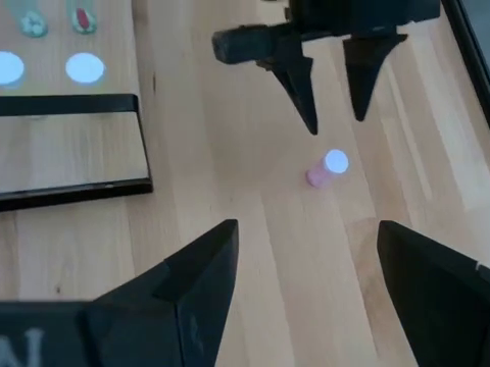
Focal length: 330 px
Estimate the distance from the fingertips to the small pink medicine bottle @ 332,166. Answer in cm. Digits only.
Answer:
24.4
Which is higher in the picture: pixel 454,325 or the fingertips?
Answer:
the fingertips
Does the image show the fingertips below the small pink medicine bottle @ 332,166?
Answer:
yes
